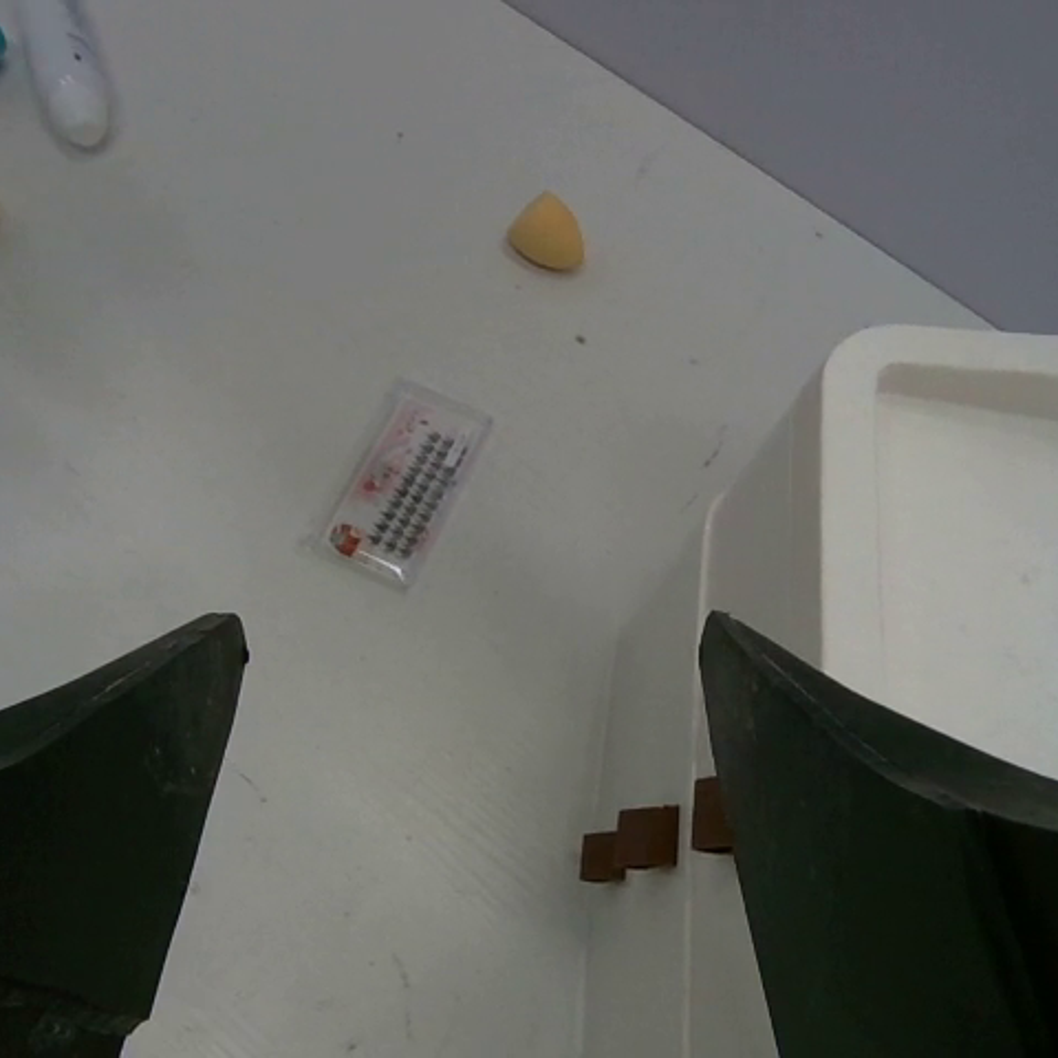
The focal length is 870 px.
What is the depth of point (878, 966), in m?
0.081
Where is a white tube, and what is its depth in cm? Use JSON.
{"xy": [62, 60], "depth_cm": 54.8}
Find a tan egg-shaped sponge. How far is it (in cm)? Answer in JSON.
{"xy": [543, 232], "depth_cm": 55.2}
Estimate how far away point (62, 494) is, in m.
0.469
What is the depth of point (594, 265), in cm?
57.7
